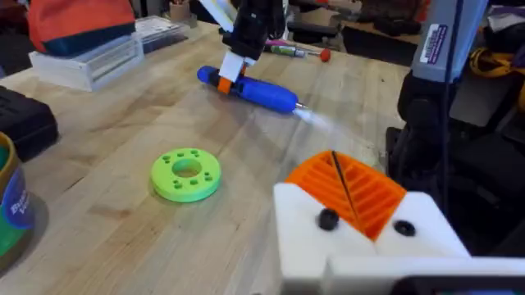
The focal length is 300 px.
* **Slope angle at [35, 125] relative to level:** 89°
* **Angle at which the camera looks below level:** 37°
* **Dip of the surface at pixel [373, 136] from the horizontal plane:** 0°
